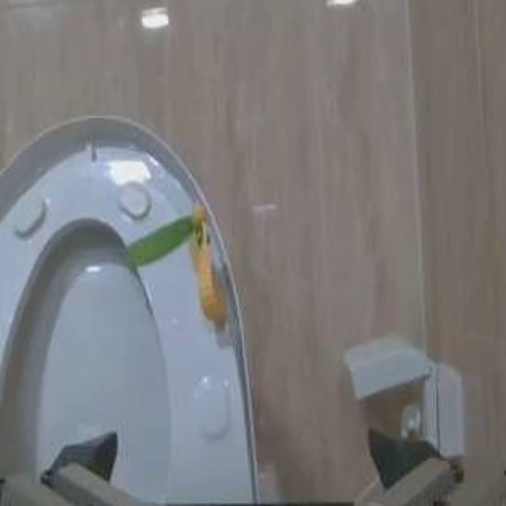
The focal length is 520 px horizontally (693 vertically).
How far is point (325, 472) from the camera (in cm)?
89.8
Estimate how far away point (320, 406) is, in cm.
89.7
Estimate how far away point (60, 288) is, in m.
0.65
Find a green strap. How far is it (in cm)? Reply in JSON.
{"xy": [164, 240], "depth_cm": 60.3}
